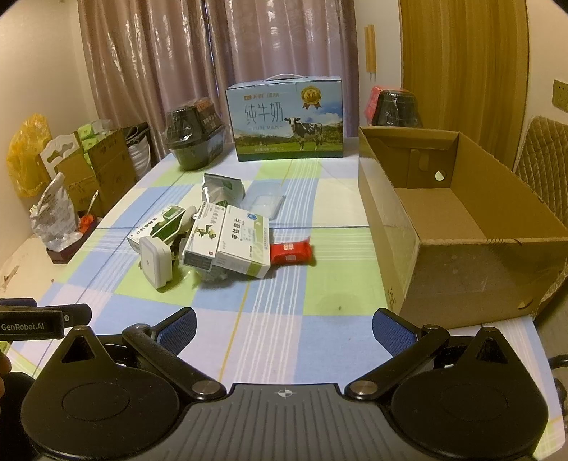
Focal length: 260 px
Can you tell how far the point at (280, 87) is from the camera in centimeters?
Around 56.0 centimetres

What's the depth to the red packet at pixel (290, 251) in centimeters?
Around 36.3 centimetres

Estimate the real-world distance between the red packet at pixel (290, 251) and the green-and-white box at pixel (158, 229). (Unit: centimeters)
Around 23.5 centimetres

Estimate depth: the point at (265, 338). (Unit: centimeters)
Around 27.9 centimetres

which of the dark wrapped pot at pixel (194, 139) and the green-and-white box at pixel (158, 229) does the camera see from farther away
The dark wrapped pot

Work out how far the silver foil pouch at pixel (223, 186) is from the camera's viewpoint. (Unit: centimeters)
Around 48.7 centimetres

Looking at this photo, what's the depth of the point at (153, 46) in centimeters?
Around 125.8 centimetres

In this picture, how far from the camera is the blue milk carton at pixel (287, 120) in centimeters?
Around 60.6 centimetres

